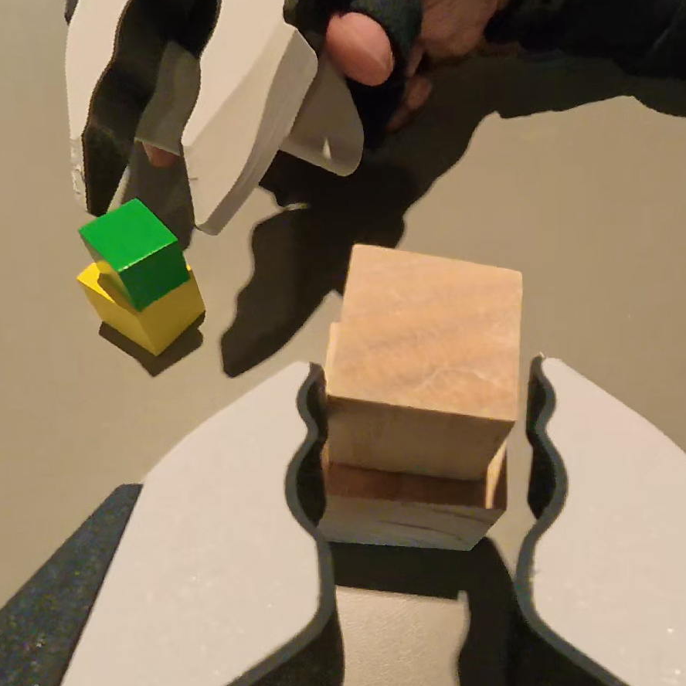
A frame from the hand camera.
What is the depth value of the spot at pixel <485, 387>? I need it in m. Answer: ~0.124 meters
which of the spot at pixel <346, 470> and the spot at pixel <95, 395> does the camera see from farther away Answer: The spot at pixel <95, 395>
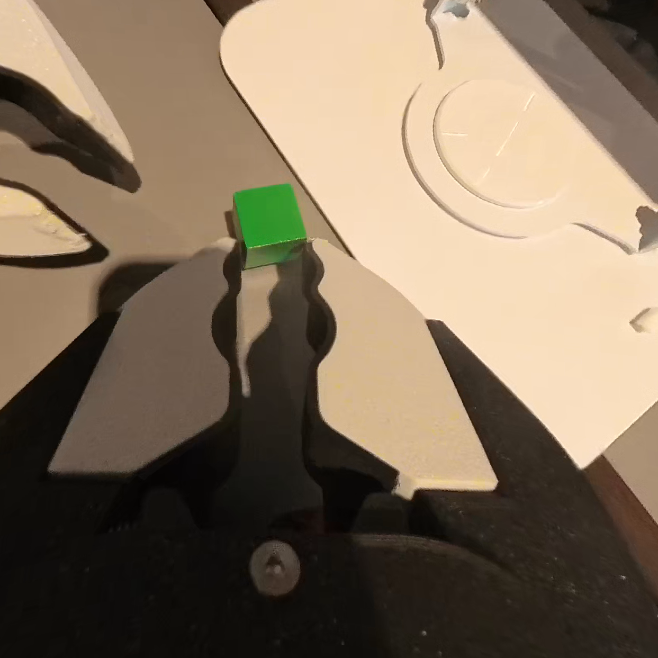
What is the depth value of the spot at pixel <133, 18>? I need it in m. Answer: ~0.160 meters
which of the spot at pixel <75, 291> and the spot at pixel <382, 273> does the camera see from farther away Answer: The spot at pixel <382, 273>
